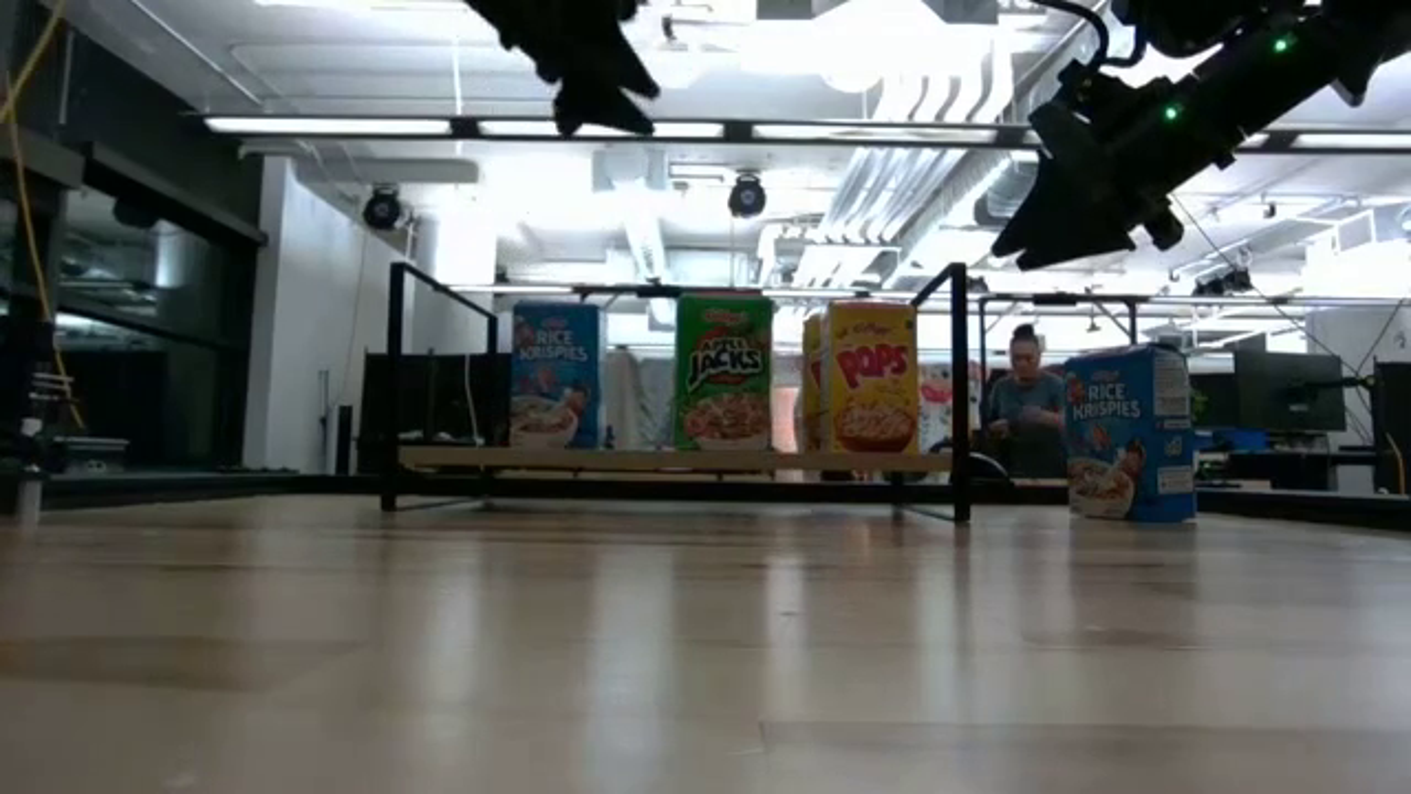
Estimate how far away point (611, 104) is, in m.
0.606
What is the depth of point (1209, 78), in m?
0.437
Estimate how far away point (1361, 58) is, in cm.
40.1
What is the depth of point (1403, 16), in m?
0.395
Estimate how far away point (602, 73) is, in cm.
54.4
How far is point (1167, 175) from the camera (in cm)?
46.2
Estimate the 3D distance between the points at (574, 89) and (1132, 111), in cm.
42.4
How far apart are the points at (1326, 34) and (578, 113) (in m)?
0.500
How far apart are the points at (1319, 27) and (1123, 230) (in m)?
0.154
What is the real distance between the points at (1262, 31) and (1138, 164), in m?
0.089
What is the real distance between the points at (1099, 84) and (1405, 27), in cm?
15.1
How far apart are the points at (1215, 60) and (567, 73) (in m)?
0.459
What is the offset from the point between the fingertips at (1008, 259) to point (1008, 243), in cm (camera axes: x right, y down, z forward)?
-1.1, -0.6, -2.7
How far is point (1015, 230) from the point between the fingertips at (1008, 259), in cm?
3.6
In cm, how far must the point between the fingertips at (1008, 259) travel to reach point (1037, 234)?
4.9
